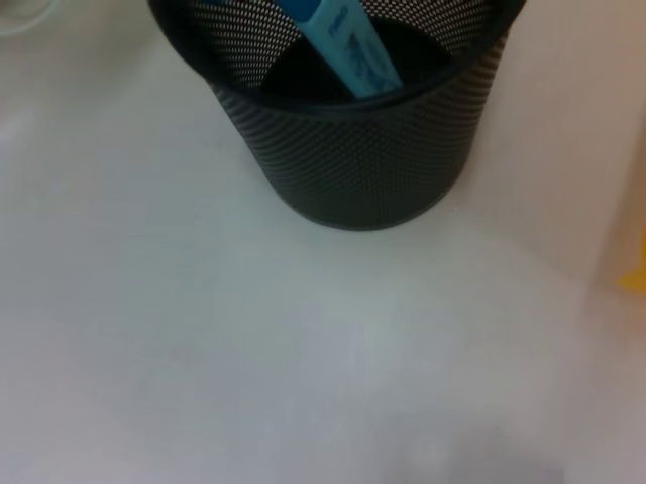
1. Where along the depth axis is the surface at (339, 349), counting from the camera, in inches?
8.2
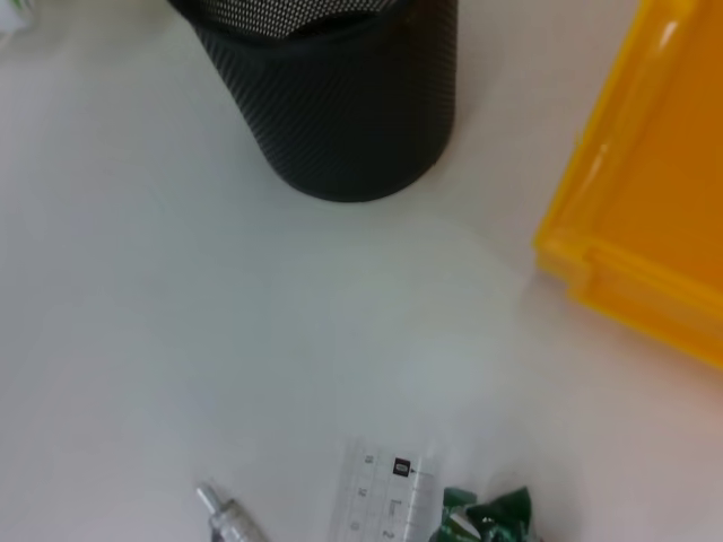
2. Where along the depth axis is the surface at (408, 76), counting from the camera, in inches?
7.6
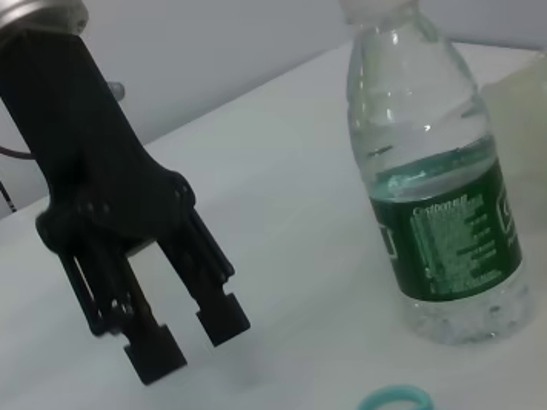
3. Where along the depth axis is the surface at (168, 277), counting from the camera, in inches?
24.7
